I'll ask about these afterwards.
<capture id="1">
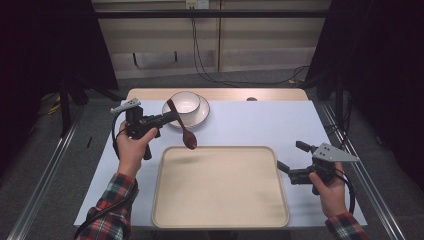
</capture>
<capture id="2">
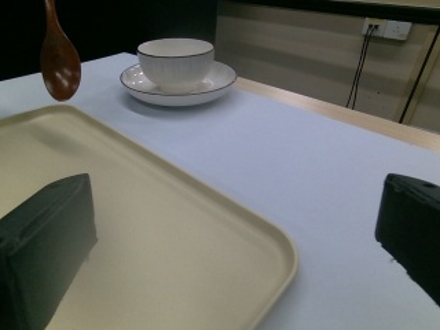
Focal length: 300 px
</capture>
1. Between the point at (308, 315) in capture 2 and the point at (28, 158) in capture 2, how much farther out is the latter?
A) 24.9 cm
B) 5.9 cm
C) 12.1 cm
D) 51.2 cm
C) 12.1 cm
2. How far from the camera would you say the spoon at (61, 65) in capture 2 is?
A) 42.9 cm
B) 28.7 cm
B) 28.7 cm
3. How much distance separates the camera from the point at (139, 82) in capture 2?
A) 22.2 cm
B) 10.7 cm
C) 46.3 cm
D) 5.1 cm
C) 46.3 cm
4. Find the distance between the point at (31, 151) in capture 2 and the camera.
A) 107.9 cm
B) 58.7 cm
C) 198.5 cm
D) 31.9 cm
D) 31.9 cm
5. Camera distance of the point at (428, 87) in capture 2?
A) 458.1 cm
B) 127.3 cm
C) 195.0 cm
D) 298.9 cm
B) 127.3 cm
